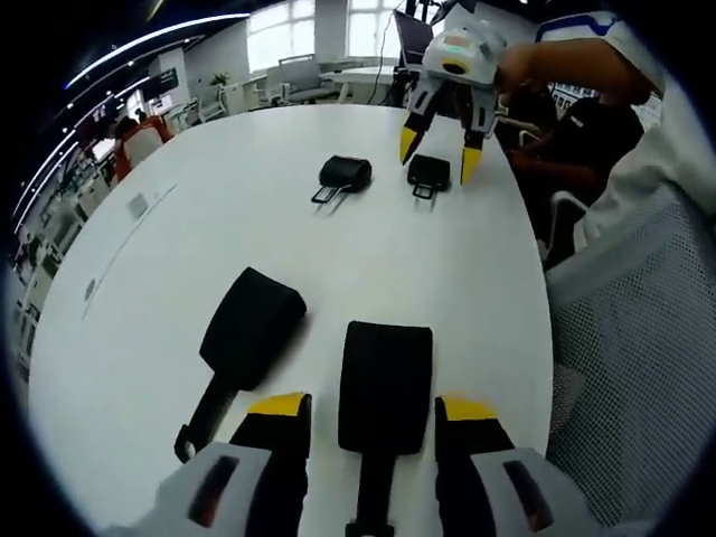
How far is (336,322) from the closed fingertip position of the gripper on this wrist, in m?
0.063

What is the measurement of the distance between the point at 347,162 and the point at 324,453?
0.270 meters

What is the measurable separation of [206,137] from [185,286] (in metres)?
0.541

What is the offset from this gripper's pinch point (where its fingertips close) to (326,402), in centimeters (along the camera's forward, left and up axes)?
(1.6, 3.0, -1.5)

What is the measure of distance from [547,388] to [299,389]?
0.608 feet

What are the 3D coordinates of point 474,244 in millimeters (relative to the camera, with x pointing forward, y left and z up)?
(213, -103, 38)

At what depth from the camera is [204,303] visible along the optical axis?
166mm

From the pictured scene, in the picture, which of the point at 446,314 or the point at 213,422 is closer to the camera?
the point at 213,422

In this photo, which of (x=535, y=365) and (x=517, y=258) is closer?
(x=535, y=365)

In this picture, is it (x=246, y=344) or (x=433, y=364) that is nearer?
(x=246, y=344)

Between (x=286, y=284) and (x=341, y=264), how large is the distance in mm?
48

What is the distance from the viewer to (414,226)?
222mm

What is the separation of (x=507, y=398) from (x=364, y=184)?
251 mm

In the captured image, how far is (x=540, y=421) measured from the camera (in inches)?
4.71

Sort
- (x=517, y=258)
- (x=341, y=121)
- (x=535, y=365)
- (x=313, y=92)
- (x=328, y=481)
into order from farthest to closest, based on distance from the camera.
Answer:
(x=313, y=92)
(x=341, y=121)
(x=517, y=258)
(x=535, y=365)
(x=328, y=481)

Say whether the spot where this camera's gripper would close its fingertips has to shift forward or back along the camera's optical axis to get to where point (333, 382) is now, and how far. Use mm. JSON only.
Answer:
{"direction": "forward", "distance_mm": 24}

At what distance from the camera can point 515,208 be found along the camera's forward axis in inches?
10.07

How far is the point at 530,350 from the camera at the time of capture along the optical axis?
0.152 m

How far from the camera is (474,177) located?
0.292 metres

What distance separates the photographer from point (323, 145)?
328 millimetres

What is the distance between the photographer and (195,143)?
410mm

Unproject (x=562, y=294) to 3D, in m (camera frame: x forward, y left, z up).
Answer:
(0.171, -0.184, -0.010)

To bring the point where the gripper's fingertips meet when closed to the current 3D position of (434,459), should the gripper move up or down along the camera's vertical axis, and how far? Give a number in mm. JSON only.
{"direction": "down", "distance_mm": 49}

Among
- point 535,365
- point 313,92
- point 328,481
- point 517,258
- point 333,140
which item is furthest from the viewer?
point 313,92

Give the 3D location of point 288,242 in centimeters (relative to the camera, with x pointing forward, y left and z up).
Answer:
(20.6, 7.4, 3.8)

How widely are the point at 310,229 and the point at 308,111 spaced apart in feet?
1.600

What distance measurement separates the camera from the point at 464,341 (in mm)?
158
